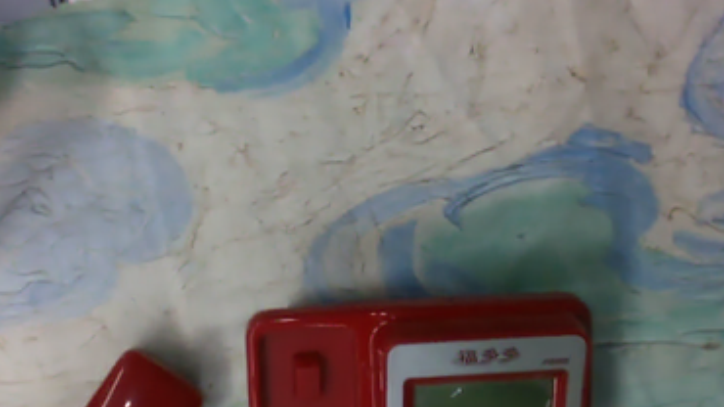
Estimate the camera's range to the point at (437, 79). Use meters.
Roughly 0.446 m.

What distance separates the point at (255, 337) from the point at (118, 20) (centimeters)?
Roughly 16.5 cm.

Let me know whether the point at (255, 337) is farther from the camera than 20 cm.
Yes.

